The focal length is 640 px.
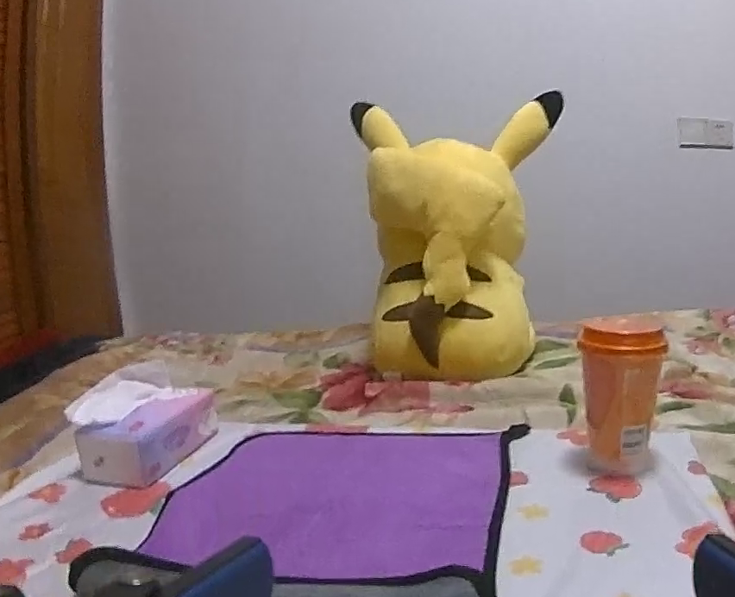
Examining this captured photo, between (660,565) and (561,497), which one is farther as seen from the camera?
(561,497)

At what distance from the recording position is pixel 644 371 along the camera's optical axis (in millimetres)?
500

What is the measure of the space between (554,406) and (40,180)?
102.5 cm

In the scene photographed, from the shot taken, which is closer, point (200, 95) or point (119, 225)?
point (200, 95)

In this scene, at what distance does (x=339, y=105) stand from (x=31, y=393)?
1317mm

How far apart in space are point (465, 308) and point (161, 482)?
471mm

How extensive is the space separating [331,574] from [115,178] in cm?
205.9

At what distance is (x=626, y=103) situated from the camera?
169.5cm

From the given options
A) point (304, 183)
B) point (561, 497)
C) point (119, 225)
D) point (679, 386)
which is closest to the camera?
point (561, 497)

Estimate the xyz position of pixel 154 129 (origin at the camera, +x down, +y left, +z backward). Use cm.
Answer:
(-59.4, 74.9, -208.8)

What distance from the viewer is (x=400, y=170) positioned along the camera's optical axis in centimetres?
87.6

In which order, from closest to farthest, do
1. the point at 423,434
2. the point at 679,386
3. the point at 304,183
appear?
the point at 423,434, the point at 679,386, the point at 304,183

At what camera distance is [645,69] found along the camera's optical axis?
65.40 inches

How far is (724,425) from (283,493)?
19.29 inches

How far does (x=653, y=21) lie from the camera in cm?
163.0

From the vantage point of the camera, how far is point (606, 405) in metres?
0.52

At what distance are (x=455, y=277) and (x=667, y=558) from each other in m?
0.52

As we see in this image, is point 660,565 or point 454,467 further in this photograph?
point 454,467

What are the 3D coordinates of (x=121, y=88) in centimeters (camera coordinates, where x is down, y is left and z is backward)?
(-76.6, 90.2, -209.7)

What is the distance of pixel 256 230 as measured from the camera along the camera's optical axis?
6.734 feet

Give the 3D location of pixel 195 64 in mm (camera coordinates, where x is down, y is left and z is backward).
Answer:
(-794, 601, -2011)

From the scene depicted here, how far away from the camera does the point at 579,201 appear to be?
1.78m

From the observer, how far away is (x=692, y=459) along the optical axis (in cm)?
53.6
